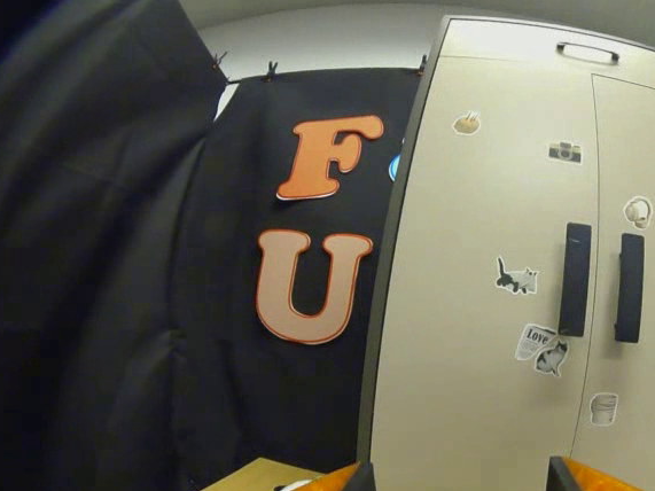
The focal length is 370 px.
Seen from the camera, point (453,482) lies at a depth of 35.4 centimeters.
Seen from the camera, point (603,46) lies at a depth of 43.5 centimeters.
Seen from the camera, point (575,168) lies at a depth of 39.0 centimeters.
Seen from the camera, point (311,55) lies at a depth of 125.6 centimeters.
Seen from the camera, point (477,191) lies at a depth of 43.0 centimeters.
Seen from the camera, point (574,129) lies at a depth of 40.7 centimeters.
